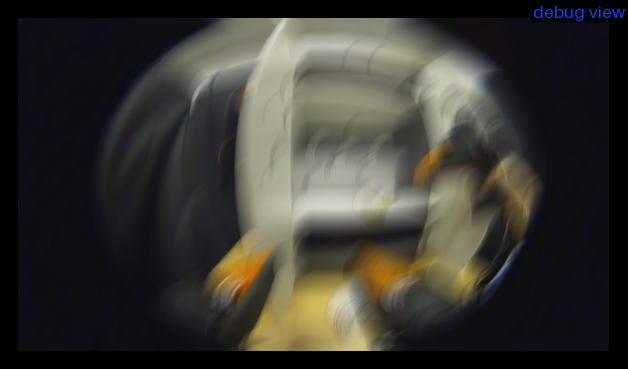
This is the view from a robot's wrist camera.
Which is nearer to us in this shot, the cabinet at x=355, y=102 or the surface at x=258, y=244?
the surface at x=258, y=244
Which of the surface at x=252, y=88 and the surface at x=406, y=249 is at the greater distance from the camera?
the surface at x=406, y=249
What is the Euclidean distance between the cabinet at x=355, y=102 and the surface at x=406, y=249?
73.1 centimetres
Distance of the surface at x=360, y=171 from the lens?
71.6 centimetres
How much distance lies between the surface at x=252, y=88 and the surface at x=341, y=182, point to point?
64.7 centimetres
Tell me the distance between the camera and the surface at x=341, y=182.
72.5 centimetres
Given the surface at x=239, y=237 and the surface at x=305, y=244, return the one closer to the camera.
the surface at x=305, y=244
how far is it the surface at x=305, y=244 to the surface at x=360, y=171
47.0 centimetres
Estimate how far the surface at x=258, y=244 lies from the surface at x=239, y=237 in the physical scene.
102.3 centimetres
